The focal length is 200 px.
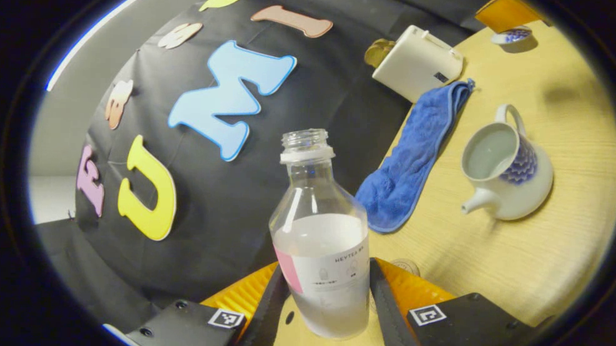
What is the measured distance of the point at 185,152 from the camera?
56.2cm

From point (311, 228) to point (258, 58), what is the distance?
67.4 cm

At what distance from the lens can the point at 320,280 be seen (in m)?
0.095

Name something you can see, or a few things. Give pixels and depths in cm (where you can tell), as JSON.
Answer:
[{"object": "water bottle", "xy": [320, 241]}, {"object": "toaster", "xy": [417, 64], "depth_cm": 39.6}, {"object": "blue cloth", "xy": [413, 160], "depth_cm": 34.8}, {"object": "teapot", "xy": [504, 166]}, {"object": "table", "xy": [545, 260]}]

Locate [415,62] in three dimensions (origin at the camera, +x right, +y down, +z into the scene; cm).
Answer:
(27.8, -33.8, 39.3)

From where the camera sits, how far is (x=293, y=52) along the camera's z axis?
54.7cm

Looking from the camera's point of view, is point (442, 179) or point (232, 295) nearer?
point (232, 295)

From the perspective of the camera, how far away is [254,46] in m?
0.545

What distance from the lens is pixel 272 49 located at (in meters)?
0.545

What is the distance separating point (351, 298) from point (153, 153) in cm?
76.7

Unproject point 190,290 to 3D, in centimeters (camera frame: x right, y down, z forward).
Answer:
(-49.3, 53.5, 57.4)

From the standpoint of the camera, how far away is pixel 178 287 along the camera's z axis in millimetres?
574

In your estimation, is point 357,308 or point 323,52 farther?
point 323,52

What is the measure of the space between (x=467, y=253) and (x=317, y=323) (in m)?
0.174

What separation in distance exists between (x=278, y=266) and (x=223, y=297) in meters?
0.052

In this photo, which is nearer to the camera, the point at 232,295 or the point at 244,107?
the point at 232,295

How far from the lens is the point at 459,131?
0.281 m

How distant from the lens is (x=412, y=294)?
0.075 meters
